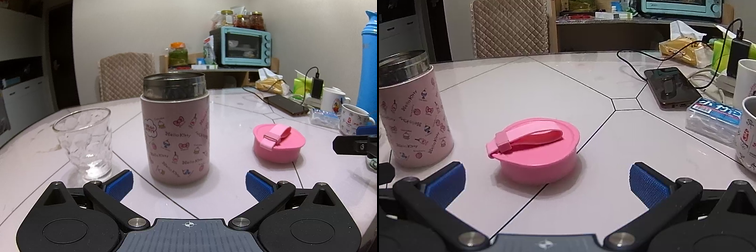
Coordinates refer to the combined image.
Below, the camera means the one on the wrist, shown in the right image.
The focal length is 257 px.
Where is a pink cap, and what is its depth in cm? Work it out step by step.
Pixel: (537, 148)
Opposite edges: (486, 145), (577, 156)
Apparent size = sqrt((577 - 486)**2 + (156 - 145)**2) = 92 px
Actual size ~ 9.5 cm
Depth = focal length * actual size / apparent size = 257 * 9.5 / 92 = 26.5 cm
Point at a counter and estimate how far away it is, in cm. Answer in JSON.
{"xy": [546, 86], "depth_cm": 51.2}
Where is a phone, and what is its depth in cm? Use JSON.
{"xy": [671, 87], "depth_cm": 41.9}
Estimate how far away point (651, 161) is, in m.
0.27
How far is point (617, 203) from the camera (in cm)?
22.2
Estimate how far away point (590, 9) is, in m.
1.27
